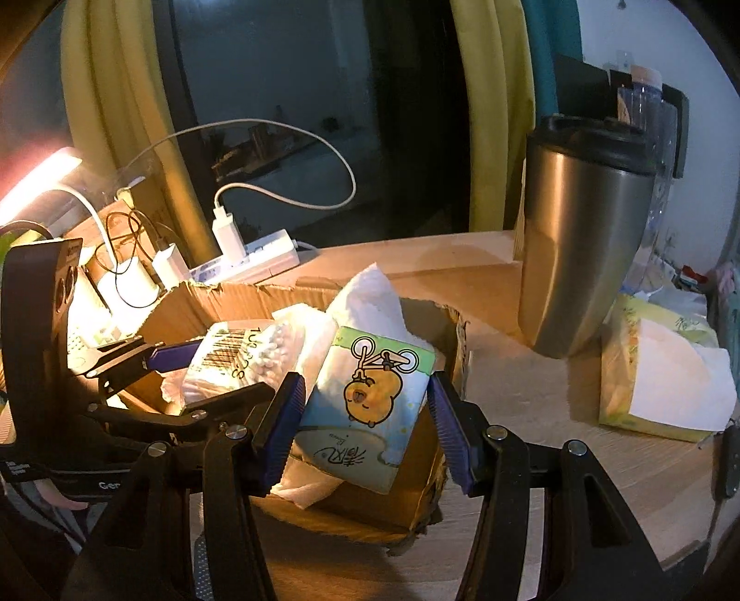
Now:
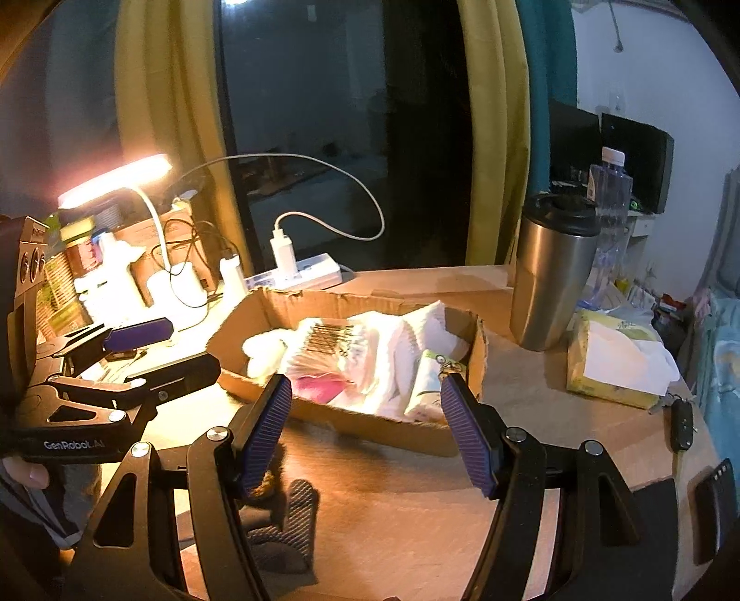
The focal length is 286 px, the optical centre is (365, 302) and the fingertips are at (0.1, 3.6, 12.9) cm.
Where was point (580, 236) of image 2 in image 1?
[626, 173]
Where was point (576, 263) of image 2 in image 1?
[620, 221]
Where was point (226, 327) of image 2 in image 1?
[146, 334]
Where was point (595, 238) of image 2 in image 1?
[648, 180]
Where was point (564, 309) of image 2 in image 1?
[602, 296]
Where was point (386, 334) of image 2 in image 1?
[311, 340]
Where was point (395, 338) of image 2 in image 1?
[322, 345]
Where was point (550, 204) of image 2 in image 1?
[572, 126]
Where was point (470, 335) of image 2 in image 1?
[450, 343]
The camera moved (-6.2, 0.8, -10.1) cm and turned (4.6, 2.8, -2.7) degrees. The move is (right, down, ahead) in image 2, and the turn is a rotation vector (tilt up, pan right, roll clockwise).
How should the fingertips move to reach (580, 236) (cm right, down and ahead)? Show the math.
Same point in image 1: (626, 173)
Lens distortion: too large to triangulate
Depth: about 19.3 cm
Right of the camera: about 18.9 cm
Down from the camera: about -5.8 cm
Offset = (right, down, depth) - fingertips = (18.9, -5.8, 19.3) - (0.1, 3.6, 12.9) = (18.8, -9.4, 6.4) cm
Between the fingers? no
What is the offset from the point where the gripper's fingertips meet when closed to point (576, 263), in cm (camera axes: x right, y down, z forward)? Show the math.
Same point in image 1: (620, 221)
Lens distortion: too large to triangulate
Depth: about 21.0 cm
Right of the camera: about 19.5 cm
Down from the camera: about -3.6 cm
Offset = (right, down, depth) - fingertips = (19.5, -3.6, 21.0) - (0.1, 3.6, 12.9) = (19.4, -7.2, 8.1) cm
Between the fingers? no
